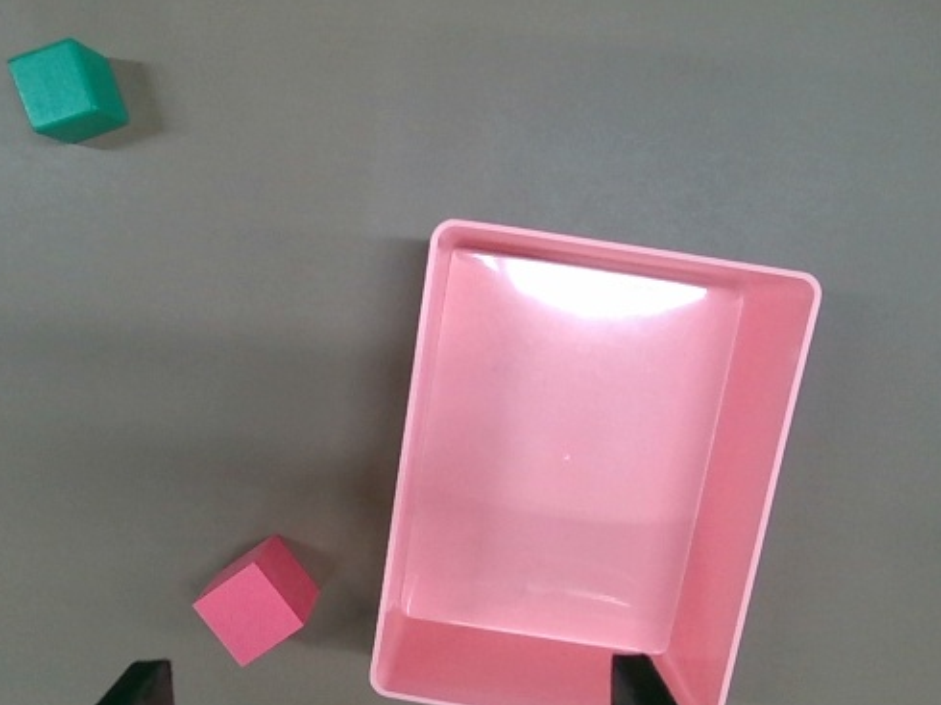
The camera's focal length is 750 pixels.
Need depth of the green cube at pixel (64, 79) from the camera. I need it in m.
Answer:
Around 0.492 metres
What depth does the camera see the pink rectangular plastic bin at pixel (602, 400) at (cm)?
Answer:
Around 56.0 centimetres
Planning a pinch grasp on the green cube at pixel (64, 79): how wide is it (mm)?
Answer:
Around 62 millimetres
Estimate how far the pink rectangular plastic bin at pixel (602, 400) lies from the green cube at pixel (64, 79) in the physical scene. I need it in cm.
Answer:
Around 43.5 centimetres
